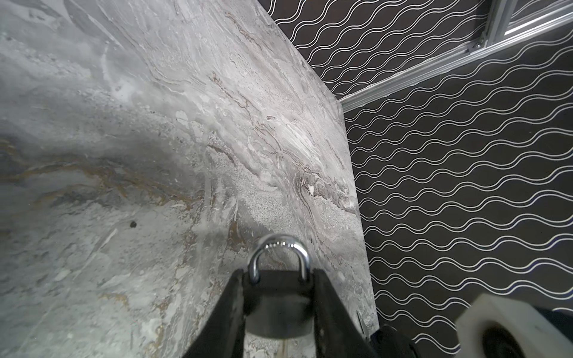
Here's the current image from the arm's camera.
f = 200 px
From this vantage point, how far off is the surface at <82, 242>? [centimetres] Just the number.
11.9
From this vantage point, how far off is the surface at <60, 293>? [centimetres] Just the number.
10.9
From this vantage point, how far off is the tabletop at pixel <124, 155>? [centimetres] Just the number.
14.6
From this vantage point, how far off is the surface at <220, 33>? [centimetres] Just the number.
26.0
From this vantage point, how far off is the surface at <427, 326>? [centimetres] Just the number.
49.5
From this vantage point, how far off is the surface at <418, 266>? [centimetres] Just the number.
52.7
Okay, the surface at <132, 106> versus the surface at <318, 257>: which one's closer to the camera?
surface at <132, 106>
